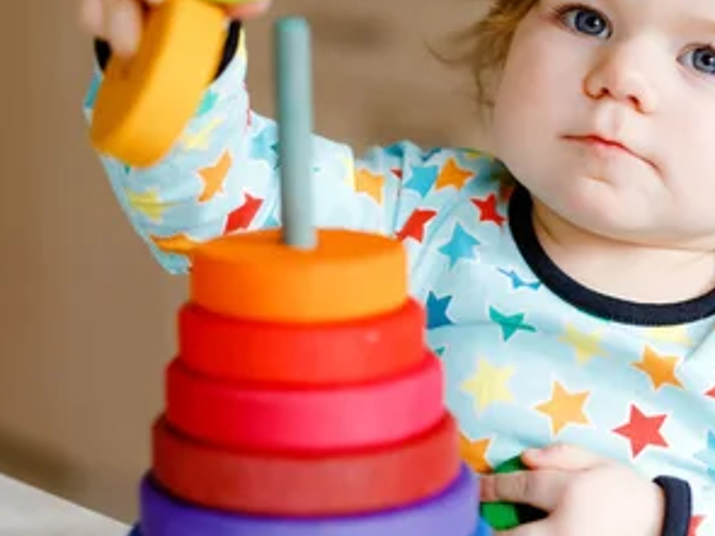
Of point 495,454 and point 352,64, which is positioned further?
point 352,64

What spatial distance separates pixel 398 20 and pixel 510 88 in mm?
1680

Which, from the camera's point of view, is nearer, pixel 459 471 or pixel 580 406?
pixel 459 471

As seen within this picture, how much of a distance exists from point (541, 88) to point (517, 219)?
0.36ft

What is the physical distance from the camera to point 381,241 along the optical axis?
2.05 feet

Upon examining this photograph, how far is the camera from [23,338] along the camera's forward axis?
3.36 meters

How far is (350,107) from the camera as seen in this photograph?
9.03 ft

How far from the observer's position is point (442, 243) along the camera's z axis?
41.5 inches

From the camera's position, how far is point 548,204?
3.21 feet

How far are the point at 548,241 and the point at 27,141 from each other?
2.31 m

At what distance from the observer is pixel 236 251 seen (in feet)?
2.00

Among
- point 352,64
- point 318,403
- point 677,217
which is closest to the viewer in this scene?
point 318,403

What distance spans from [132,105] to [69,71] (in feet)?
8.46

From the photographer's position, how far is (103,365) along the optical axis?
322 cm

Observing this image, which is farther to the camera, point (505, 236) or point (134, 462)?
point (134, 462)

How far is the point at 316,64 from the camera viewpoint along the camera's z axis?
284 cm

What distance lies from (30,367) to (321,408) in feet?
9.28

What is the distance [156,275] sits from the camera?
9.98ft

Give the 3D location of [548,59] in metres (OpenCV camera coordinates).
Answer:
(0.10, -0.11, 0.96)

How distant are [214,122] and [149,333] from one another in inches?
87.1

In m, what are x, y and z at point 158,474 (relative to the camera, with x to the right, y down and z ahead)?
(-0.06, 0.07, 0.63)

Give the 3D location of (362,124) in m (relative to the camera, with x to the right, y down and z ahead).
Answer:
(0.01, -0.20, 2.74)

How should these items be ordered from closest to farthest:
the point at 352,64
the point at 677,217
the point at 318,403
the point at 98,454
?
1. the point at 318,403
2. the point at 677,217
3. the point at 352,64
4. the point at 98,454
